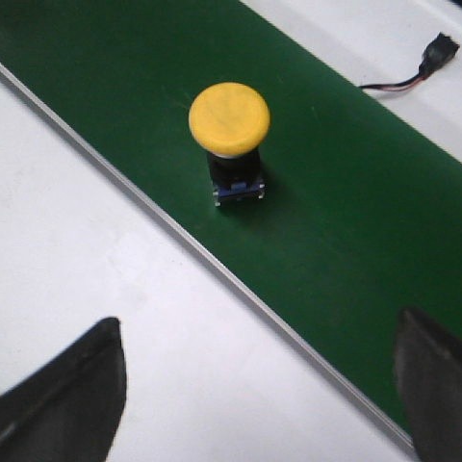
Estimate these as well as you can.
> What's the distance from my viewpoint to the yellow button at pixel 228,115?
21.3cm
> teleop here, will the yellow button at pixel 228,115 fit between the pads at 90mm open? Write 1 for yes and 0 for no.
1
